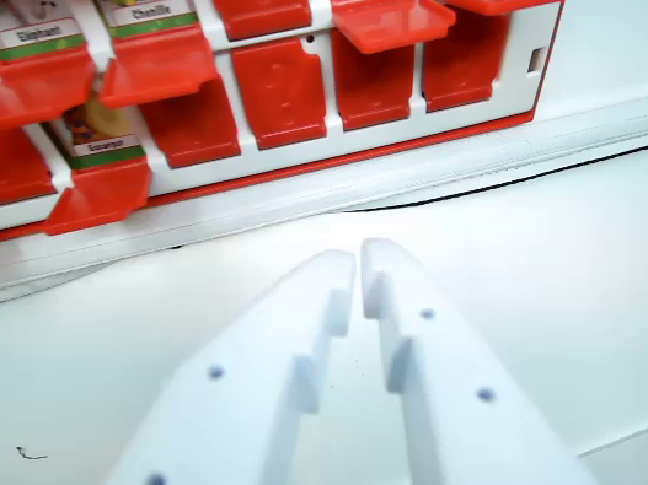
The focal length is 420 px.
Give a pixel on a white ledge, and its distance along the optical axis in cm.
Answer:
[605, 125], 18.5 cm

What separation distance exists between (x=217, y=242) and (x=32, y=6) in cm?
10.3

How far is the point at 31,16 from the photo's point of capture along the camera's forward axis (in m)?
0.109

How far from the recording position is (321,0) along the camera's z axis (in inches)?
4.69

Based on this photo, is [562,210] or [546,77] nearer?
[546,77]

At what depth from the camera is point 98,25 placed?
112 millimetres

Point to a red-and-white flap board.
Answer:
[322, 162]

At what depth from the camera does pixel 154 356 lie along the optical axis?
0.182m

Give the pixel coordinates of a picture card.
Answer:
(102, 130)

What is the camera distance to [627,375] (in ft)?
0.670

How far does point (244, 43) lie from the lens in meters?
0.123

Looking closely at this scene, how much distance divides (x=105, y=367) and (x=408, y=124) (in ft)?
0.518

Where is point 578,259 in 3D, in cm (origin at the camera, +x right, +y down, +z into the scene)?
(11.6, 0.7, 20.0)

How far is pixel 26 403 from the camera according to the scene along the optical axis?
17.7cm

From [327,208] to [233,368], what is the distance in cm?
12.0

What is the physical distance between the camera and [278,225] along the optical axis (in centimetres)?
18.5

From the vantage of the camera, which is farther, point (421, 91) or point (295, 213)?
point (295, 213)

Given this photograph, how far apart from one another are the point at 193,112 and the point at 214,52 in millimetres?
22

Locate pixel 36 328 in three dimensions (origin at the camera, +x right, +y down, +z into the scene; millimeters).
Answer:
(-118, 35, 176)

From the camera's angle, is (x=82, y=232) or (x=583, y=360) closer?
(x=82, y=232)

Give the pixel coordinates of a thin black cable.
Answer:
[533,177]
